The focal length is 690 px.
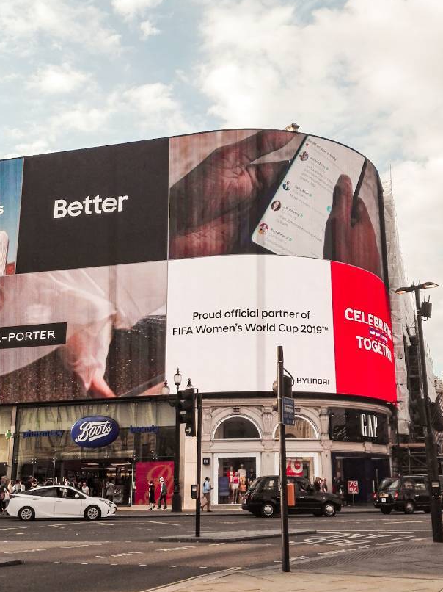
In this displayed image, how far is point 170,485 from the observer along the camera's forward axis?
44155mm

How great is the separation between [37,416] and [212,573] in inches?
1540

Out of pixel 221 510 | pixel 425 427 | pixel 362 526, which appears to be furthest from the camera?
pixel 221 510

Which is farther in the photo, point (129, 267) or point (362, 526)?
point (129, 267)

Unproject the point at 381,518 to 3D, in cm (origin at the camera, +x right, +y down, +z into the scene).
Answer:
(673, 939, 2899)

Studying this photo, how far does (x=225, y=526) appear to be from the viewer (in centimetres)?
2428

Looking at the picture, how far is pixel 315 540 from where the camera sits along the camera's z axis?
1895 centimetres

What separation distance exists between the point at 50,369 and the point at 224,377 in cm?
1279

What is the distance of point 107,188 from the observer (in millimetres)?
50199

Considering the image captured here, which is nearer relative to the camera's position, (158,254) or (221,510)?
(221,510)

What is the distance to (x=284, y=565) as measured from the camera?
11528mm

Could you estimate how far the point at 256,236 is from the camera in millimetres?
45897

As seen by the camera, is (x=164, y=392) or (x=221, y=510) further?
(x=164, y=392)

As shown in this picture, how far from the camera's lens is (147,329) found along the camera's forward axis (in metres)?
46.0

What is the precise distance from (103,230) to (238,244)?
1010cm

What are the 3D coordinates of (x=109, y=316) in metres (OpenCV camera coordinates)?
(-7.60, 1.42, 47.18)

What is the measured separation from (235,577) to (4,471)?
1598 inches

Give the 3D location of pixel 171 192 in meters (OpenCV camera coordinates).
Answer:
(-3.50, -7.26, 48.29)

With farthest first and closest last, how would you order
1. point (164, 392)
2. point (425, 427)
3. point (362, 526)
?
point (164, 392), point (362, 526), point (425, 427)

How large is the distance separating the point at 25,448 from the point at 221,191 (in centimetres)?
2228

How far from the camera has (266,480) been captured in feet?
103

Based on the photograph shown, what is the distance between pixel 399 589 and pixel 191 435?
11.8 metres

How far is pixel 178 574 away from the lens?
1197 centimetres
